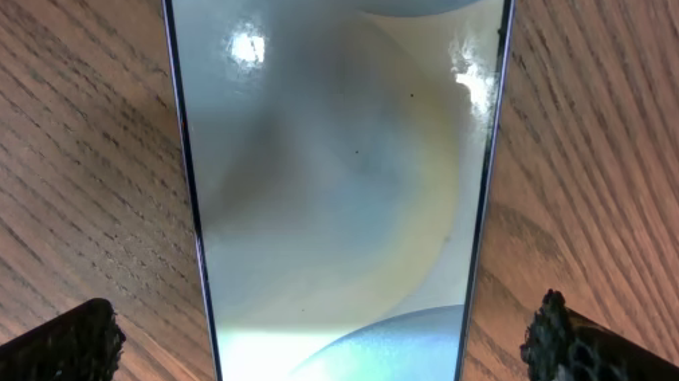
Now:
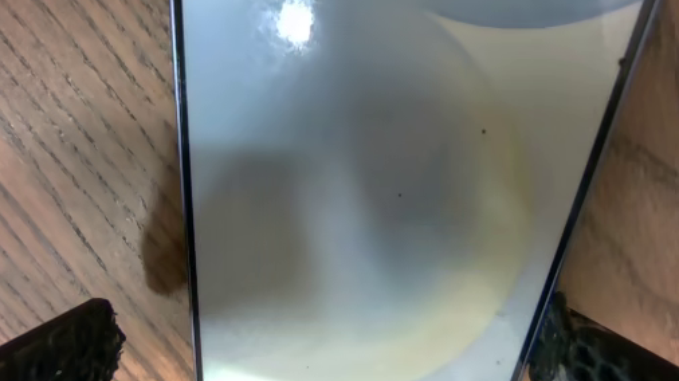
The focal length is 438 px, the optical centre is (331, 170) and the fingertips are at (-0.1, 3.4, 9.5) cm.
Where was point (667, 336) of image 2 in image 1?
[506, 233]
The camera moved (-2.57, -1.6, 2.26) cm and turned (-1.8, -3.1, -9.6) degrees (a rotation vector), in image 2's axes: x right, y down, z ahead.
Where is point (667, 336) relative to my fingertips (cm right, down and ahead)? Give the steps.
Match in image 1: (506, 233)
Lens distortion: small
With the camera's turn undone = (506, 233) rotated by (1.8, 3.1, 9.6) degrees = (521, 251)
Parallax in x = 521 - 667 = -146 px
Pixels from centre = 521 - 331 = 190 px
Depth = (focal length * move right - pixels from centre * move ahead) / parallax = (438 * (-2.57) - 190 * 2.26) / (-146) = (-1125.66 - 429.4) / (-146) = -1555.06 / (-146) = 10.7 cm
Right of the camera ≈ 8.4 cm
Down from the camera ≈ 4.1 cm
From the fingertips = (right, down, depth) - fingertips = (8.4, 4.1, 10.7) - (-0.1, 3.4, 9.5) = (8.5, 0.7, 1.2) cm
Would the fingertips close on that exact spot? no
